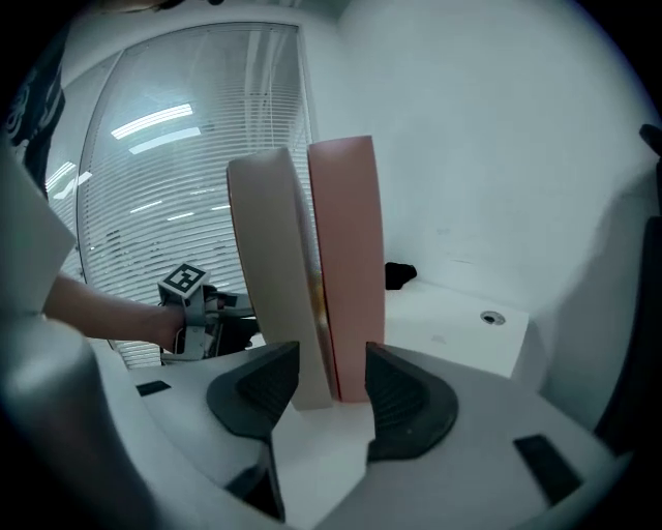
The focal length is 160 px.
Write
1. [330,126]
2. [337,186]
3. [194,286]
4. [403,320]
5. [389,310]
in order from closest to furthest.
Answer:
[337,186]
[194,286]
[403,320]
[389,310]
[330,126]

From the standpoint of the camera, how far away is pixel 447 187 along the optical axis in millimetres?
411

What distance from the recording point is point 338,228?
13.3 centimetres

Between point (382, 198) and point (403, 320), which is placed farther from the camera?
point (382, 198)

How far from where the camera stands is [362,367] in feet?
0.546

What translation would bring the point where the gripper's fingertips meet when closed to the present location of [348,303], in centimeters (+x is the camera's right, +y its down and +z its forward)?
(2.2, -1.6, 4.1)

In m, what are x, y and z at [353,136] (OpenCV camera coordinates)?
(0.095, -0.588, 0.590)

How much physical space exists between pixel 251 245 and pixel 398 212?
2.134 ft

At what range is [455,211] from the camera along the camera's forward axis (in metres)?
0.409

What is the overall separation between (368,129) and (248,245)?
2.793 ft

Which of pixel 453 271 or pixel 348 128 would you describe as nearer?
pixel 453 271

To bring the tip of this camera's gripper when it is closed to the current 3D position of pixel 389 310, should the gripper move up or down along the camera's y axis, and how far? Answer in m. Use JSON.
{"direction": "down", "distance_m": 0.077}

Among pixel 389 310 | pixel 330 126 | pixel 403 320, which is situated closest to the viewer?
pixel 403 320

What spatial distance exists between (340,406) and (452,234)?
554 millimetres

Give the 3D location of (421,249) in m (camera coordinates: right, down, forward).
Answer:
(0.350, -0.062, 0.565)

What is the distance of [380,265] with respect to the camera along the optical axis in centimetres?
13.6

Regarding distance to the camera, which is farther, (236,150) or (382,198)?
(382,198)

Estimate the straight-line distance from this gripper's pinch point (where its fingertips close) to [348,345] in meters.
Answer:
0.067

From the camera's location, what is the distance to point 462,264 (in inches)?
16.68

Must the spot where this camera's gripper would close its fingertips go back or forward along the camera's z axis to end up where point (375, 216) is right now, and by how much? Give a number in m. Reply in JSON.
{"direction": "forward", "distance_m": 0.020}

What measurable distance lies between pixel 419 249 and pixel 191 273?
0.685m

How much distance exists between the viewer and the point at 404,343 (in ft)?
0.958

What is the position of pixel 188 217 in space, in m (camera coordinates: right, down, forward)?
(-0.499, -0.166, 0.420)

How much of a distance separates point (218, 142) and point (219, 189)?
0.632 ft

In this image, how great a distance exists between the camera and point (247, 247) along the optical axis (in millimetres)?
117

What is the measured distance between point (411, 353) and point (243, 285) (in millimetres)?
594

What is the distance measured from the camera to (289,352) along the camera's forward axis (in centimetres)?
9.5
